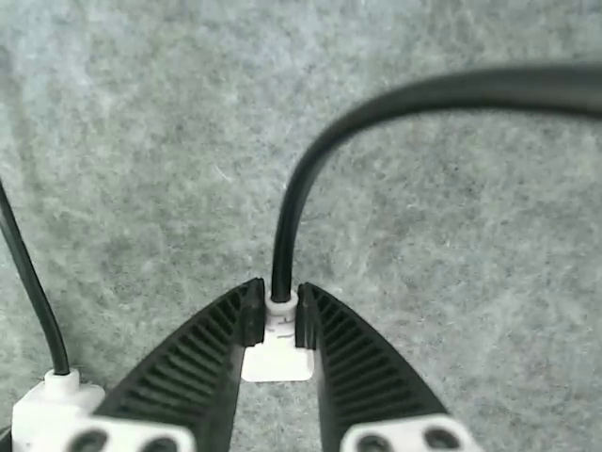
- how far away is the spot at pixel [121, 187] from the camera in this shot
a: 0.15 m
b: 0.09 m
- a
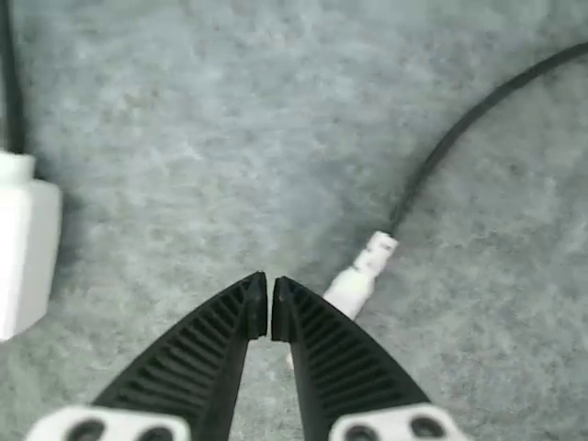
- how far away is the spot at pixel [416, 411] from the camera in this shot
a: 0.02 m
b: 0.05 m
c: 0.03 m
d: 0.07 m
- d
